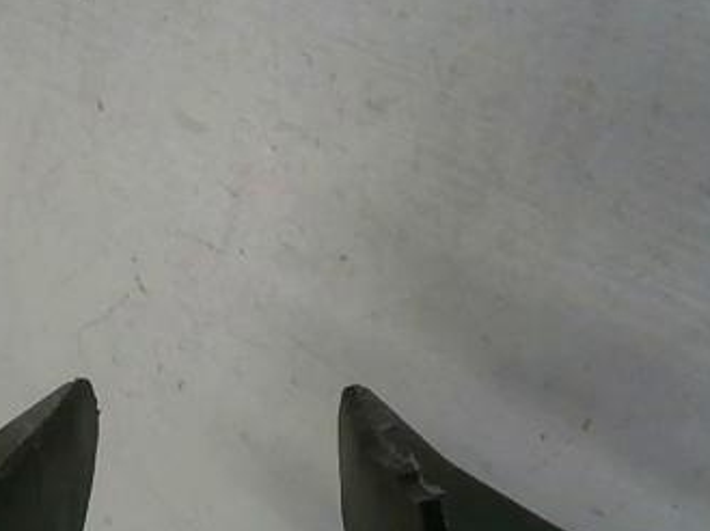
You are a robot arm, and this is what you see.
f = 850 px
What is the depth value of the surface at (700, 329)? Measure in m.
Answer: 0.179 m.
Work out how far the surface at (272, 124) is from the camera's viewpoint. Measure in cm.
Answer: 22.6 cm.
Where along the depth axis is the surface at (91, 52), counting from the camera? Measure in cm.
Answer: 25.6 cm.
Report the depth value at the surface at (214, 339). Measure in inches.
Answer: 9.7 in.
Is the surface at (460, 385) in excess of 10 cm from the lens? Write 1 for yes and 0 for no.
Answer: 1
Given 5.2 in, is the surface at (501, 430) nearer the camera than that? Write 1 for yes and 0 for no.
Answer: 0
